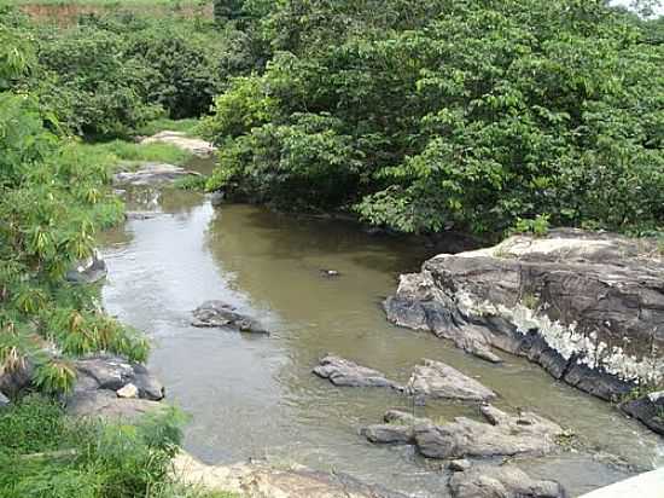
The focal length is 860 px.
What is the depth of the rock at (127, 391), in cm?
1117.2
